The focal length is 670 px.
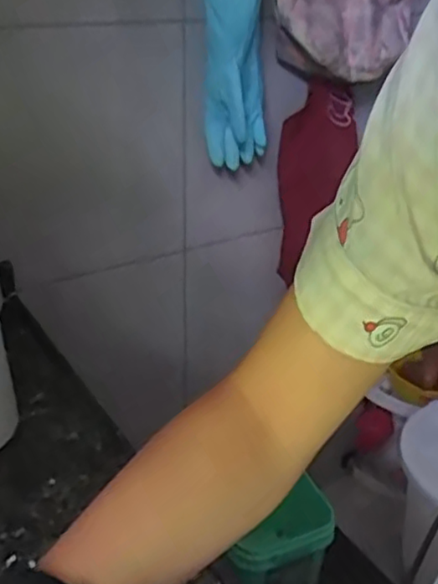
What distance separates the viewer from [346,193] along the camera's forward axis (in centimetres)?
32.2

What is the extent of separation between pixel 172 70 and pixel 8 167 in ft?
1.040

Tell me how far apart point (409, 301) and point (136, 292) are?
0.927 meters

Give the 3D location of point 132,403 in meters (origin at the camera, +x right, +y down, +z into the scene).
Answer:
(-0.163, 0.210, 1.281)

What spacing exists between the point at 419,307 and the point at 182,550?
0.159 meters

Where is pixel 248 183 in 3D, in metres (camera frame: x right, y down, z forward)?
(0.054, -0.200, 1.224)

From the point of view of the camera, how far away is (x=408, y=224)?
295 mm

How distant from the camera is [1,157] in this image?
917mm

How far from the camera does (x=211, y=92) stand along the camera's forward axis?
1.054 m

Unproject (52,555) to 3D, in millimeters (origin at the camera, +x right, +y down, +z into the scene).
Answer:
(-73, 115, 300)

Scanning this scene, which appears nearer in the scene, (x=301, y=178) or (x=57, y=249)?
(x=57, y=249)

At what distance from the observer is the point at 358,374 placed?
0.360 m

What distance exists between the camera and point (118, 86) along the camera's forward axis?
1.006 meters

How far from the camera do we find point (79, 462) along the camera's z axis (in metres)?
0.747

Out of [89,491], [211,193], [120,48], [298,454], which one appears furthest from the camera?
[211,193]

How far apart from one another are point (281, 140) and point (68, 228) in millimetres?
409

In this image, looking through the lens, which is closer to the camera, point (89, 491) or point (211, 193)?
point (89, 491)

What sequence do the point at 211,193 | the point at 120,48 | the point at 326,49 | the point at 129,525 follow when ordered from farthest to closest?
the point at 211,193 → the point at 326,49 → the point at 120,48 → the point at 129,525

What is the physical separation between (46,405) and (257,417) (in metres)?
0.531

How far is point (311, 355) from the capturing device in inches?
13.87

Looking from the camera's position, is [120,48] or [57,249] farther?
[57,249]

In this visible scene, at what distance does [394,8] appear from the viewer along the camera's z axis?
3.756 feet

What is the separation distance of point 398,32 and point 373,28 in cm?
6.5
